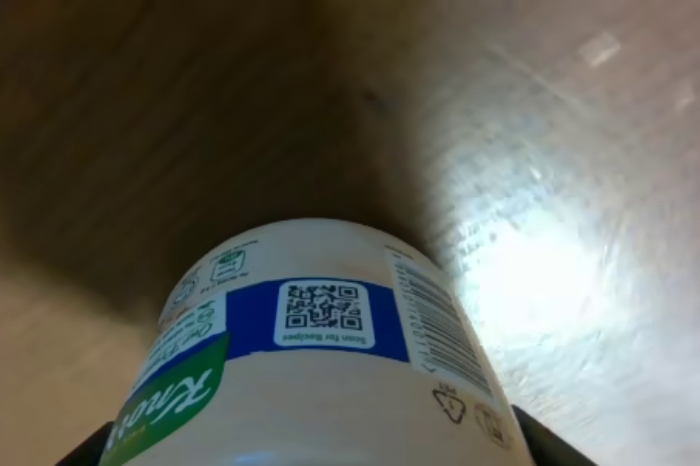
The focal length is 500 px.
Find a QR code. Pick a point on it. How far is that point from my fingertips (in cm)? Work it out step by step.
Where the fingertips would meet: at (301, 459), depth ≈ 9.5 cm
QR code: at (323, 310), depth ≈ 6.6 cm
Ahead = object depth - fingertip depth = 6.6 - 9.5 = -2.9 cm
Right of the fingertips ≈ 0.3 cm
Down from the fingertips ≈ -3.0 cm
Total distance = √(ahead² + right² + down²) = √((-2.9)² + 0.3² + (-3.0)²) = 4.2 cm
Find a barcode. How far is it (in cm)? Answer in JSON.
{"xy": [449, 352], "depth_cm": 6.7}
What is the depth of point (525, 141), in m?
0.09
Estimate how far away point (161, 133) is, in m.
0.09
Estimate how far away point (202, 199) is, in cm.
9.9
